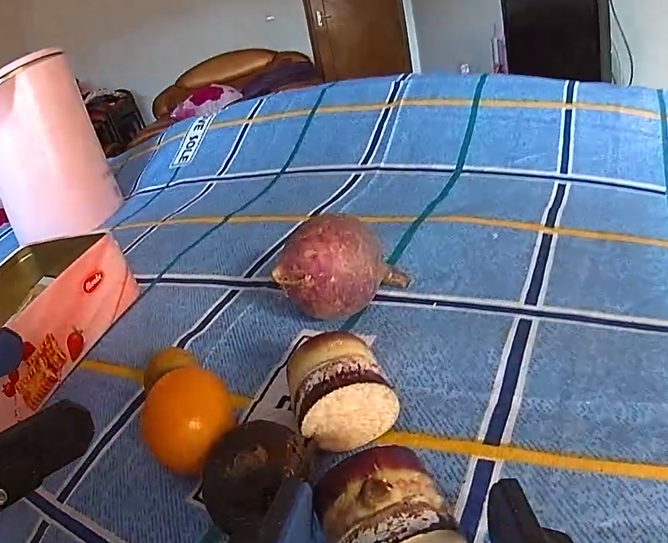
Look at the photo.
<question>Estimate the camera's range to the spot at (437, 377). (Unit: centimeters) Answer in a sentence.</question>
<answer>The spot at (437, 377) lies at roughly 17.0 cm from the camera.</answer>
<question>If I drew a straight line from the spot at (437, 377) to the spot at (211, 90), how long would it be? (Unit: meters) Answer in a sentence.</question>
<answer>The Euclidean distance from the spot at (437, 377) to the spot at (211, 90) measures 3.725 m.</answer>
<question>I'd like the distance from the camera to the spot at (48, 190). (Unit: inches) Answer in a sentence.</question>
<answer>The distance between the lens and the spot at (48, 190) is 16.7 in.</answer>
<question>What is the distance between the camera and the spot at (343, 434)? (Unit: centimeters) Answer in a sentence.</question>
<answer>Seen from the camera, the spot at (343, 434) lies at a depth of 14.6 cm.</answer>
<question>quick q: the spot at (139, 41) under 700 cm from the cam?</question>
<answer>yes</answer>
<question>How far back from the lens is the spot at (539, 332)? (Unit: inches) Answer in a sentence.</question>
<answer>Measured from the camera, the spot at (539, 332) is 7.0 in away.</answer>
